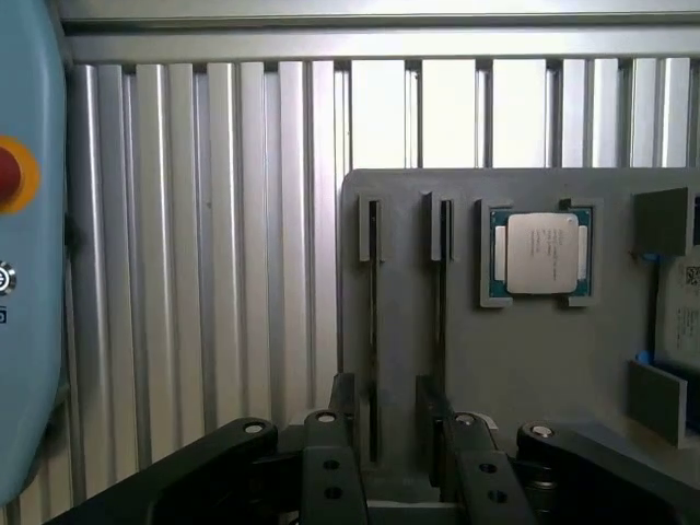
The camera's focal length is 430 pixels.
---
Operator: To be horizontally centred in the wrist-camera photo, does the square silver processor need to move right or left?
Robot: Left
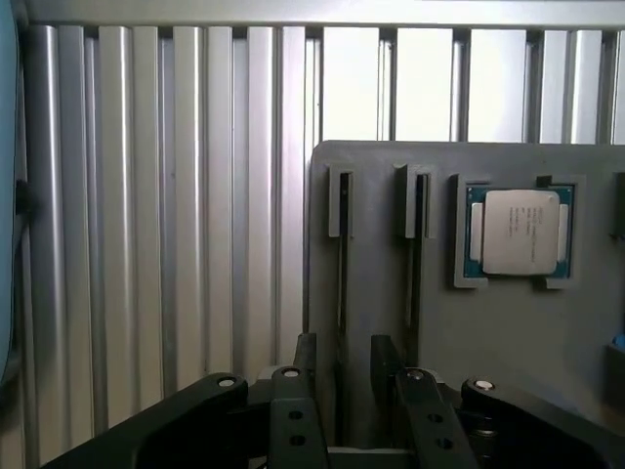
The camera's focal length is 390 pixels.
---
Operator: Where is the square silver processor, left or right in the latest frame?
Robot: Right
